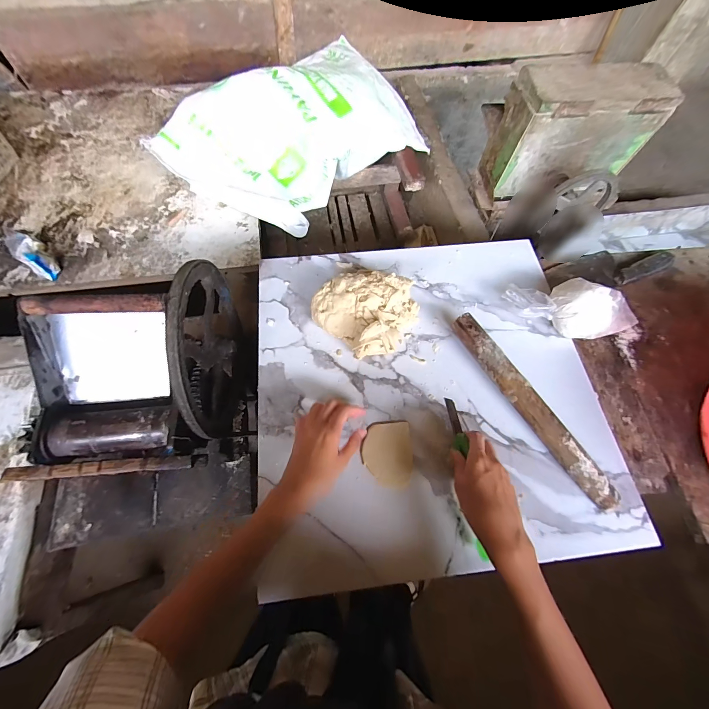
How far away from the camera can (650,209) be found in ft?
5.10

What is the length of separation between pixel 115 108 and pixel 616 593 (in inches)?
103.72

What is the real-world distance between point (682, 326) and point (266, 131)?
3.184ft

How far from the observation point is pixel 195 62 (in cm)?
105.8

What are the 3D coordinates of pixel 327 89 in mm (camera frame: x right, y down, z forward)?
(-68, -662, 788)

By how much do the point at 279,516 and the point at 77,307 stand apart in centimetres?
35.1

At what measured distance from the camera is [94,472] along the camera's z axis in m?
0.41

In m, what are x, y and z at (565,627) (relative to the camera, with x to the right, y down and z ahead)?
(0.186, 0.241, 0.279)

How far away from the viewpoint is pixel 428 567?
377 millimetres

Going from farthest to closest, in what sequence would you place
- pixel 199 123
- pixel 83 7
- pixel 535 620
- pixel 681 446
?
1. pixel 83 7
2. pixel 199 123
3. pixel 681 446
4. pixel 535 620

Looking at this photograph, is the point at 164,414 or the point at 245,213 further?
the point at 245,213

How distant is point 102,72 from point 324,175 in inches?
35.06

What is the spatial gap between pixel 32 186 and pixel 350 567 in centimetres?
122.3

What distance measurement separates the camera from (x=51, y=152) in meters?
0.92

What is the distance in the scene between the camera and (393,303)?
0.47 metres

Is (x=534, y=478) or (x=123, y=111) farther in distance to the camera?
(x=123, y=111)

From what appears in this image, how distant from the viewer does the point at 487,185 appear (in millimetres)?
861

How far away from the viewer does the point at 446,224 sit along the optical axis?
0.94m

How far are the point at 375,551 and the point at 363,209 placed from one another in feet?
3.48

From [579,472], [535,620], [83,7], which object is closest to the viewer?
[535,620]

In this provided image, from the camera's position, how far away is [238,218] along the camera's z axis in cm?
85.8

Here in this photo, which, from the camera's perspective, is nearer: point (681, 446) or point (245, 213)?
point (681, 446)

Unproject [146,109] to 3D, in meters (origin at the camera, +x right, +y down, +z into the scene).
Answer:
(-0.669, -0.788, 1.017)
